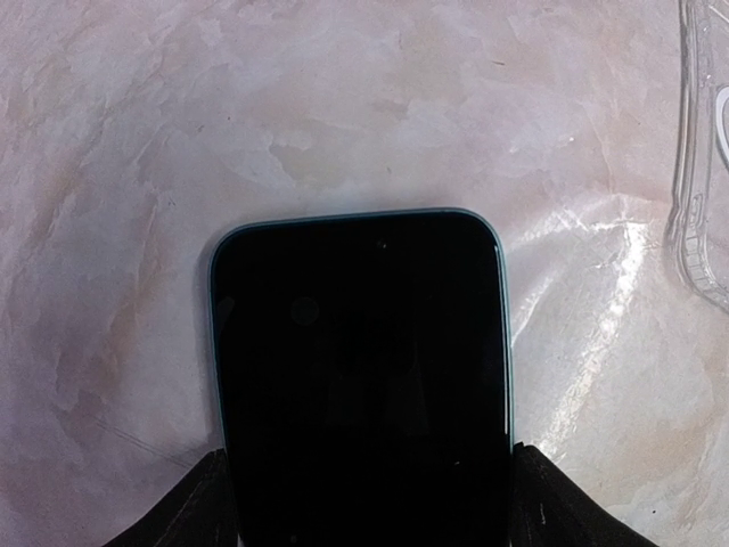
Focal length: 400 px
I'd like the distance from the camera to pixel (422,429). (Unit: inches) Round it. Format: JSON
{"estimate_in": 4}

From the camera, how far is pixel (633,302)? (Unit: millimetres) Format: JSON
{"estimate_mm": 101}

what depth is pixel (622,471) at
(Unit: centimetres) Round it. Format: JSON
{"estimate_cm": 9}

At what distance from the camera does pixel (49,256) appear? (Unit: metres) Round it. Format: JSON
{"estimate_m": 0.10}

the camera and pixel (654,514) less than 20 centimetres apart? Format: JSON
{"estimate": true}

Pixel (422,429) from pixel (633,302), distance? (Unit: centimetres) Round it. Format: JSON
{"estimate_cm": 7}

